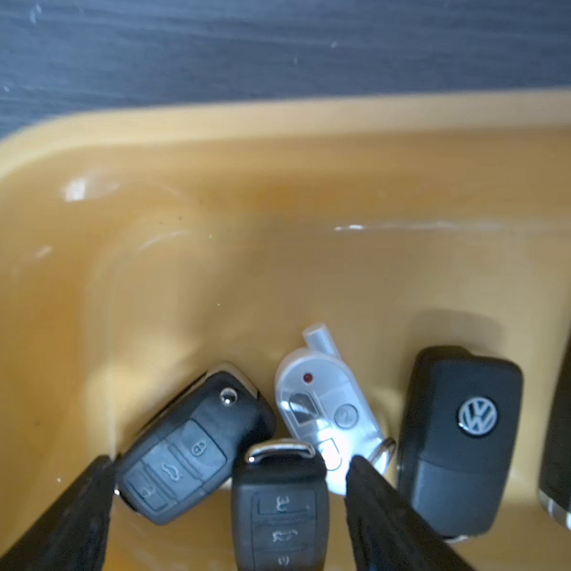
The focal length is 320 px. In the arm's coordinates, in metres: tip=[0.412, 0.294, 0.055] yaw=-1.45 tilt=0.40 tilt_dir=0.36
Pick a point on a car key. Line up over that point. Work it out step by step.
Car key: at (280, 509)
Where the gripper would land: (244, 450)
Offset right in the picture ≈ 0.011 m
Offset up in the picture ≈ -0.014 m
Picture right, in the arm's axes = (cos(yaw), sin(yaw)) = (cos(-1.45), sin(-1.45)) = (0.121, -0.993)
Picture up, in the arm's axes = (-sin(yaw), cos(yaw)) = (0.993, 0.121)
Move = offset right × picture right + offset up × picture up = 0.011 × (0.121, -0.993) + (-0.014) × (0.993, 0.121) = (-0.013, -0.013) m
Goal = tip + move = (0.412, 0.294) + (-0.013, -0.013) = (0.399, 0.281) m
Length of the move = √((-0.013)² + (-0.013)²) = 0.018 m
Lined up already (within 0.02 m)? 0.018 < 0.02, so yes
